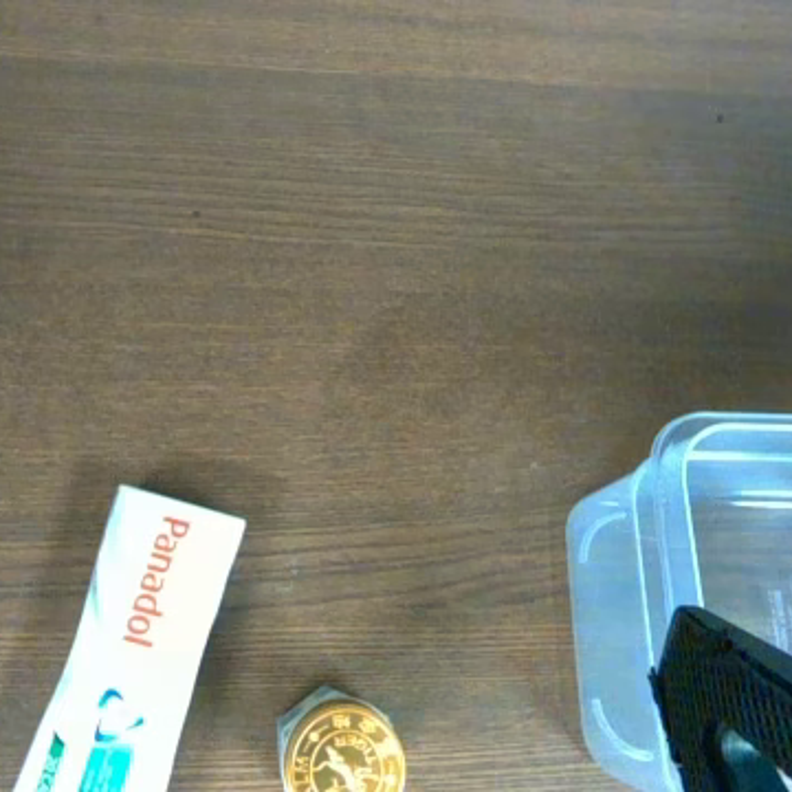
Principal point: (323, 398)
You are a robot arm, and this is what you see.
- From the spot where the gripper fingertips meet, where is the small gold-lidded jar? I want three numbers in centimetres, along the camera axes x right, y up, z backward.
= 0.7, -7.9, -13.4
